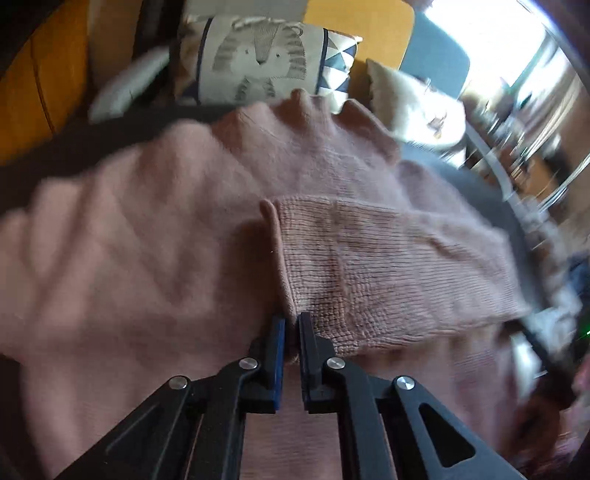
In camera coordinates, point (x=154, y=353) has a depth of 9 centimeters.
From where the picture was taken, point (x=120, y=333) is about 9 centimeters away.
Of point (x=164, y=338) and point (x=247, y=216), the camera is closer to point (x=164, y=338).
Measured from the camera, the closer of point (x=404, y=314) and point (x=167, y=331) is point (x=167, y=331).
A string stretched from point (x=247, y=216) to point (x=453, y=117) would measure 103 centimeters.
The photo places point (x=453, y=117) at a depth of 63 centimeters.
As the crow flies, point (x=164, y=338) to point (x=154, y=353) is 1 centimeter.
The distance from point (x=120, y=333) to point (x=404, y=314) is 17 centimeters.
